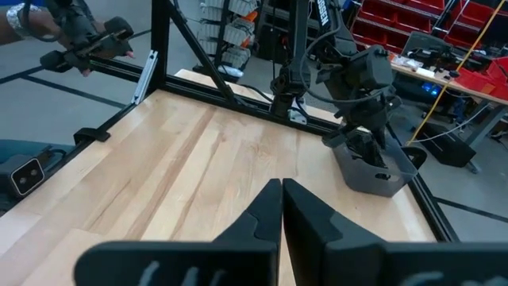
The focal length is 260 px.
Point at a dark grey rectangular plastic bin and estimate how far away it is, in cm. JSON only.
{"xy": [360, 171], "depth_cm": 54.7}
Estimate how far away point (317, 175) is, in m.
0.585
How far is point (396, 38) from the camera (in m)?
3.617
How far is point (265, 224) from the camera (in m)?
0.066
